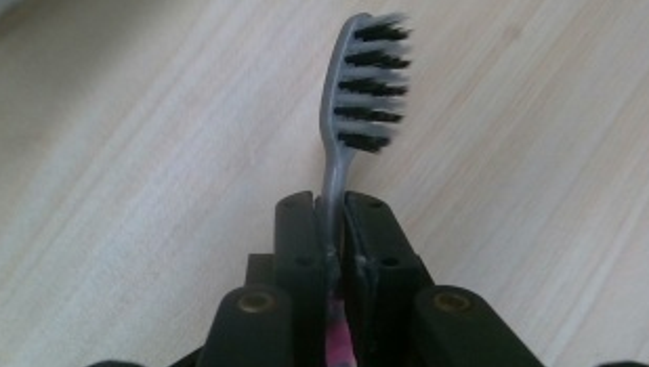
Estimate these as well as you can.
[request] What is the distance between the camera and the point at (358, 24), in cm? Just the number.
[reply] 9.7
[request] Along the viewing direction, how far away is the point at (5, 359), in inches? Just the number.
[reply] 4.5
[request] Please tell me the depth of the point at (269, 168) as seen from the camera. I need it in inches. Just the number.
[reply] 5.2
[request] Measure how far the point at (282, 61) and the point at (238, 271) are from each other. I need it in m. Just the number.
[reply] 0.063
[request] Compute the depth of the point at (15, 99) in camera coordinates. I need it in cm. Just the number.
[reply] 12.2
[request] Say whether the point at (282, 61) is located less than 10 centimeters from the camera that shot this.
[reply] No.
